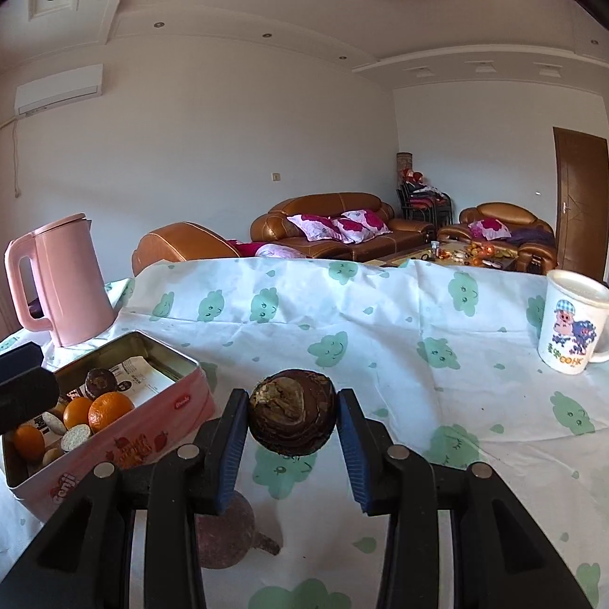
Straight-line distance, the dark brown fruit seen at (293, 411) to the oranges seen at (109, 410): 7.0 in.
To fit around the dark brown fruit seen at (293, 411), the fingers should spread 1.4 in.
Seen from the camera, the pink tin seen at (137, 441) lies at a depth of 7.1 in.
